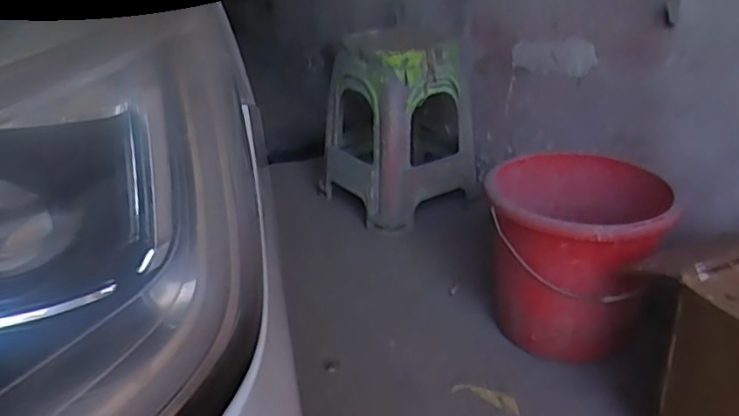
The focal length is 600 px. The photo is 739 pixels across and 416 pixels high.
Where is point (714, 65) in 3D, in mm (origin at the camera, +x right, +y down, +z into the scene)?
(653, -269, 1128)

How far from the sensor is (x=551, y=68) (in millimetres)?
1570

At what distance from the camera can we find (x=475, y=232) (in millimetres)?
1692

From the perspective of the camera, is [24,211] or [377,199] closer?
[24,211]

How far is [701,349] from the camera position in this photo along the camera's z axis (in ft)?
2.78

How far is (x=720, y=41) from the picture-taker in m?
1.11

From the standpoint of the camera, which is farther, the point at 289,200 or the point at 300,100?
the point at 300,100

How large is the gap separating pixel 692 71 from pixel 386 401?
88.0 cm

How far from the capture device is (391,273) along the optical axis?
1.50m

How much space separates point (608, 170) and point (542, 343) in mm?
399

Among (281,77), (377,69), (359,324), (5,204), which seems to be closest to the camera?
(5,204)

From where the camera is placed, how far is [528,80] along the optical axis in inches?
64.98

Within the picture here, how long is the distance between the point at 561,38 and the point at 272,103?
4.247ft

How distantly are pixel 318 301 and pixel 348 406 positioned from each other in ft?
0.98

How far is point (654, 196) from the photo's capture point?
47.63 inches

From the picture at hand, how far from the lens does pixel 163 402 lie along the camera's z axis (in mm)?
225

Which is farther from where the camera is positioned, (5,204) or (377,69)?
(377,69)

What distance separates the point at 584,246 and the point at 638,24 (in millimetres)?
555

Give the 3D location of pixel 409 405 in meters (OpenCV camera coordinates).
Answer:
(0.075, 0.372, 1.118)

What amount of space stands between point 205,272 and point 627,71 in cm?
131.5

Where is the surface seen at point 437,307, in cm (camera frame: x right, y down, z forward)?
(15.7, 23.0, 138.0)

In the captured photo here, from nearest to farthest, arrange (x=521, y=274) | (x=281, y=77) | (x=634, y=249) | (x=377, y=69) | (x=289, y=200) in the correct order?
(x=634, y=249), (x=521, y=274), (x=377, y=69), (x=289, y=200), (x=281, y=77)

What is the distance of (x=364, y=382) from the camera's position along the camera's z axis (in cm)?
117.3
